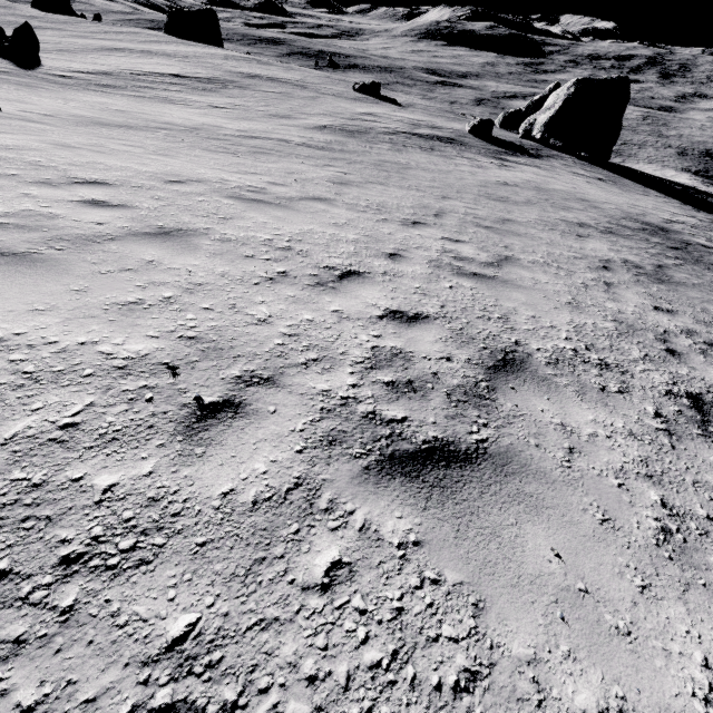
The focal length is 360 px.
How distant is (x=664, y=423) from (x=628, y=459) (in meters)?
0.96

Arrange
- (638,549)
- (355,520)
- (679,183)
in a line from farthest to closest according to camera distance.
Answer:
(679,183), (638,549), (355,520)

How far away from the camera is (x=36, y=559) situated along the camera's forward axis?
1319mm

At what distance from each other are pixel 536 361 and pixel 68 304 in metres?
4.23

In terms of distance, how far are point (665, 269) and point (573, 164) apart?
2323 centimetres

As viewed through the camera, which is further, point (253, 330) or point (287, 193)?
point (287, 193)

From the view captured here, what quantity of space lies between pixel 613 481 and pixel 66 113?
57.8 ft

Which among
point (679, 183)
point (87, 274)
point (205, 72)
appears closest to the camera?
point (87, 274)

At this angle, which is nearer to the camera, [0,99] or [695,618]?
[695,618]

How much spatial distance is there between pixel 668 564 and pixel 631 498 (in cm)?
44

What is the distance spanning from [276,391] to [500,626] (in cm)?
174

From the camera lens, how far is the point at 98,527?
4.78 feet

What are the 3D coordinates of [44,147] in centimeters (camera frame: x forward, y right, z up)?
(653, -573, 383)

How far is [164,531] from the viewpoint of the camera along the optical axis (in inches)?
59.4

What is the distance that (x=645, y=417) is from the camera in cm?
336

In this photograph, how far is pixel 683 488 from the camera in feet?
8.76

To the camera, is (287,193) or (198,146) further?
(198,146)

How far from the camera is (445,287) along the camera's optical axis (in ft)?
16.2

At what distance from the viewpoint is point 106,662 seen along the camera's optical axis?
3.78ft

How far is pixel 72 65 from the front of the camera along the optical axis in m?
25.9

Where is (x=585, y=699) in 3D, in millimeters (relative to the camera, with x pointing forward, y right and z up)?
(1416, 909, -1361)

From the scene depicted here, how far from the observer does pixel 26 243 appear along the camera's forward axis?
3297 mm

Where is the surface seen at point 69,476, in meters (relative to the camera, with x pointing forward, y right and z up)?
(1.59, -1.28, -0.53)
